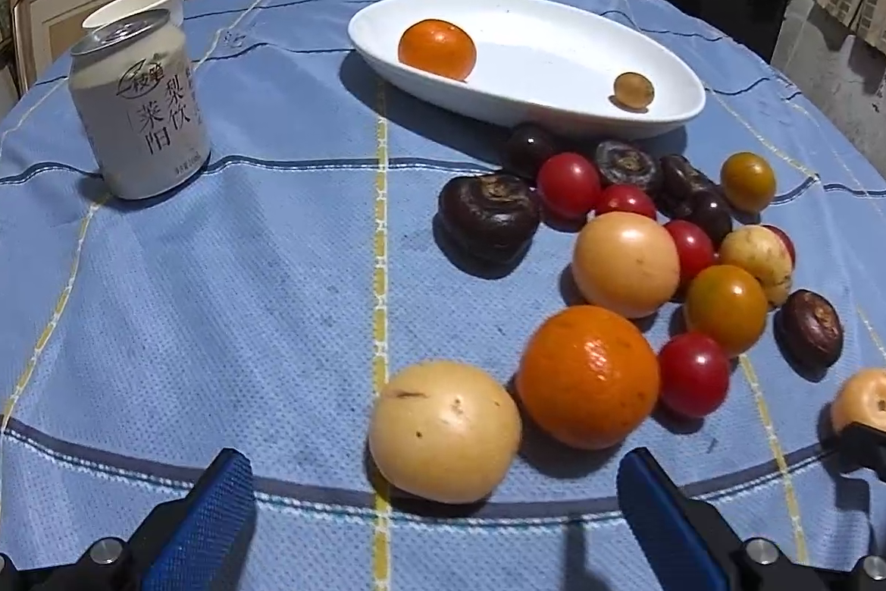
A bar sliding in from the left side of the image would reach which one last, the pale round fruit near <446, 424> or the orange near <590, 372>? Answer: the orange
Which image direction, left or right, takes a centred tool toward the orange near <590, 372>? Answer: right
